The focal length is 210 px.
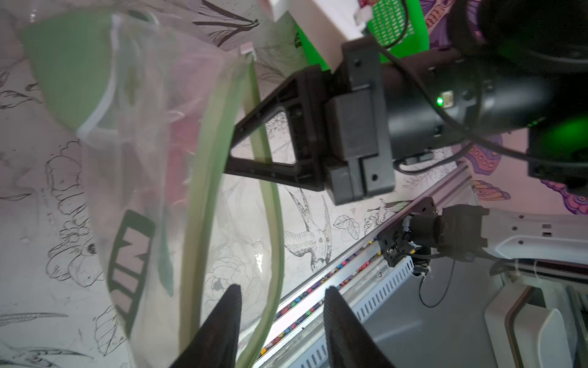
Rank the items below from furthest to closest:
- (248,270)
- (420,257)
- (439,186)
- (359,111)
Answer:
(439,186) → (420,257) → (248,270) → (359,111)

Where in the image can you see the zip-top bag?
[143,159]

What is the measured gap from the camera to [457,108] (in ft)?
0.351

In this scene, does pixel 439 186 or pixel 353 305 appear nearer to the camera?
pixel 353 305

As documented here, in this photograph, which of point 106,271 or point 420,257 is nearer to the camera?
point 106,271

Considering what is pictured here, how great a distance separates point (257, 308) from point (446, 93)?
0.333 meters

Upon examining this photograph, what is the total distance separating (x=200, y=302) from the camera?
0.090 m

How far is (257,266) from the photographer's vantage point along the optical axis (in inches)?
12.66

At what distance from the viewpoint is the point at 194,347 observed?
62mm

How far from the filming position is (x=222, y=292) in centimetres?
29.8

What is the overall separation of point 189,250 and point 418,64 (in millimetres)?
148

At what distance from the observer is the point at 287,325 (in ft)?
1.093

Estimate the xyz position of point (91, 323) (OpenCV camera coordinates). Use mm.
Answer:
(-223, 156, 238)

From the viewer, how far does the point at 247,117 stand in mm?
126

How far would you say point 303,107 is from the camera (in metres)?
0.111

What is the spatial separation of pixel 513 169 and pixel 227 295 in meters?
0.744

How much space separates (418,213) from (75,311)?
23.61 inches

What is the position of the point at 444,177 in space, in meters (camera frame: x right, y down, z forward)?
(0.430, -0.006, 0.551)
